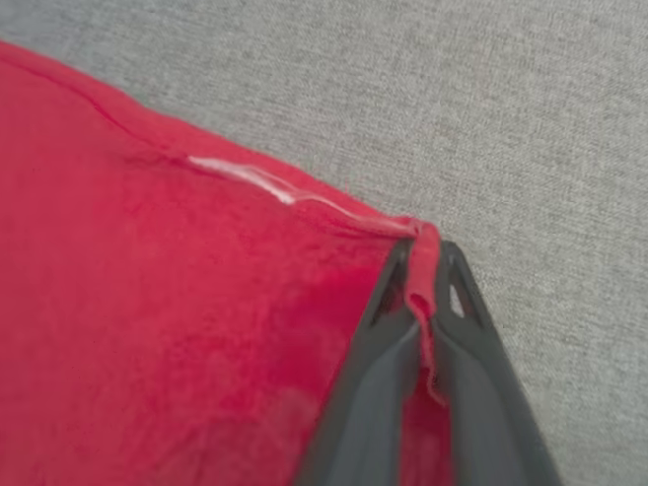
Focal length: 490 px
[request] Is the point at (149,42) more than 40 cm from where the picture was taken? Answer yes or no.
[reply] No
[request] Is the point at (230,8) more than 6 cm from where the picture was taken? Answer yes or no.
[reply] Yes
[request] Is the point at (70,485) more than 20 cm from where the picture was taken? Answer yes or no.
[reply] No
[request] Is the point at (112,478) more than 7 cm from where the picture was taken? Answer yes or no.
[reply] Yes
[request] Is the point at (191,212) more than 30 cm from where the picture was taken? Answer yes or no.
[reply] No
[request] Is the point at (164,376) more than 29 cm from where the picture was taken? Answer yes or no.
[reply] No
[request] How much is the distance from the point at (157,38) to the point at (70,485)? Answer in a sentence.
[reply] The estimated distance from the point at (70,485) to the point at (157,38) is 12.1 cm.
[request] please estimate depth for the point at (157,38)
Answer in a sentence.
[reply] As far as I can tell, the point at (157,38) is 15.0 cm from the camera.
